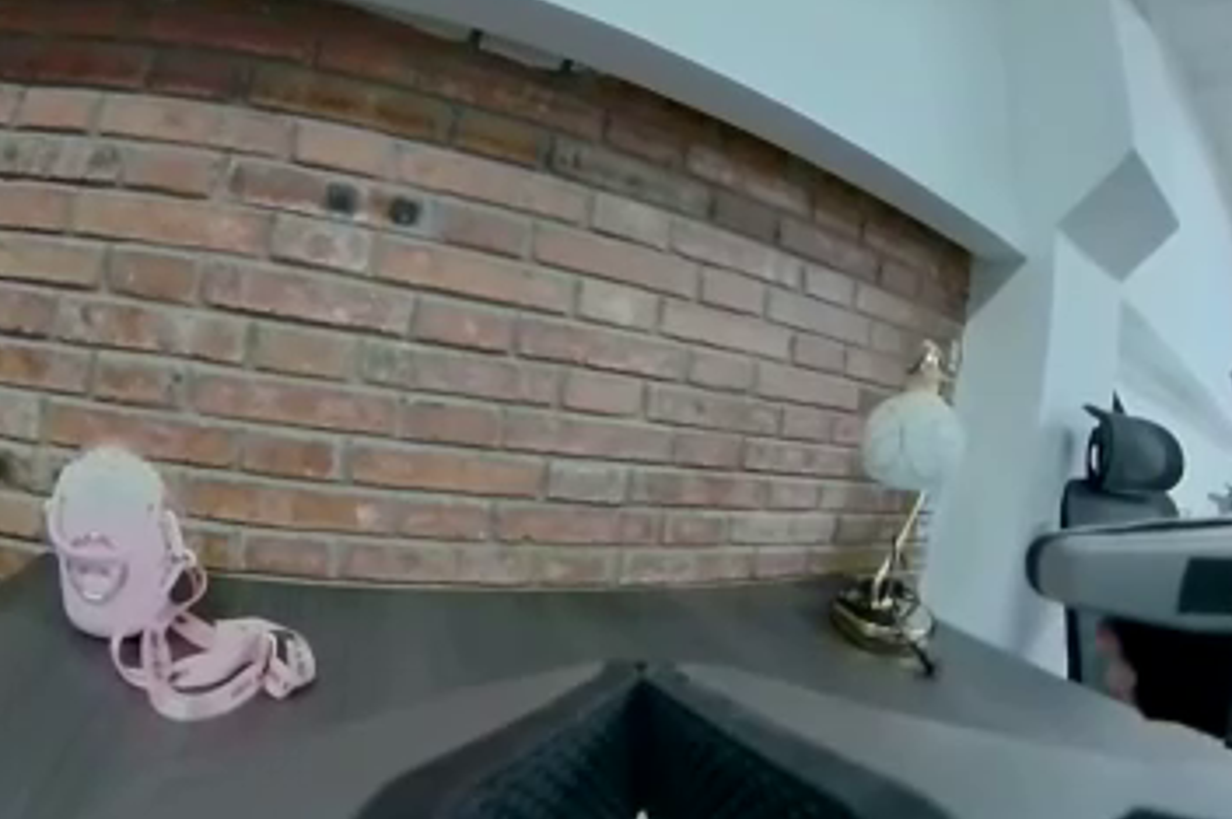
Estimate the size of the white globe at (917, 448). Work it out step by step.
True span ≈ 12.1 cm
Opposite edges: (876, 407), (946, 477)
Span in the image = √((946 - 876)² + (477 - 407)²) = 99 px
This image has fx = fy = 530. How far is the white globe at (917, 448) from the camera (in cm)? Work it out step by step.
Depth = focal length × true span / span in the image = 530 × 12.1 / 99 = 64.8 cm
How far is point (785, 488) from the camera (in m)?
0.841
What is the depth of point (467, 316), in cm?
60.1
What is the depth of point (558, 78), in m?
0.615
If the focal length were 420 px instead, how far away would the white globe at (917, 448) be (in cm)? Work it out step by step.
Depth = focal length × true span / span in the image = 420 × 12.1 / 99 = 51.3 cm
